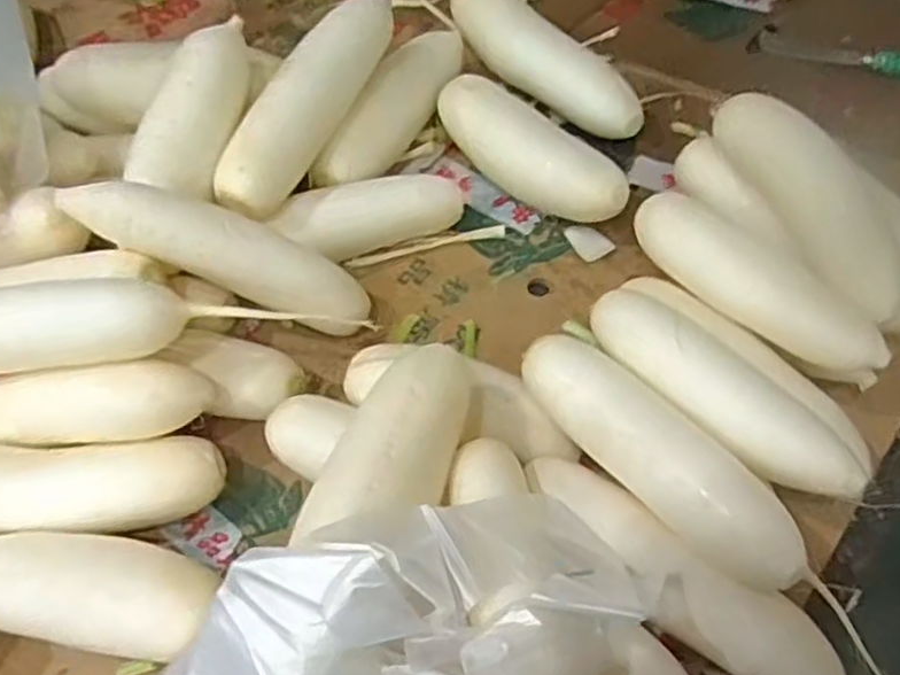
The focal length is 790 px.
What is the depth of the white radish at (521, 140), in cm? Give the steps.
Edges: (439, 95), (619, 214)
Actual size ≈ 19.5 cm
Apparent size = √((619 − 439)² + (214 − 95)²) = 216 px
Distance from the camera = focal length × actual size ÷ apparent size = 790 × 19.5 ÷ 216 = 71.3 cm
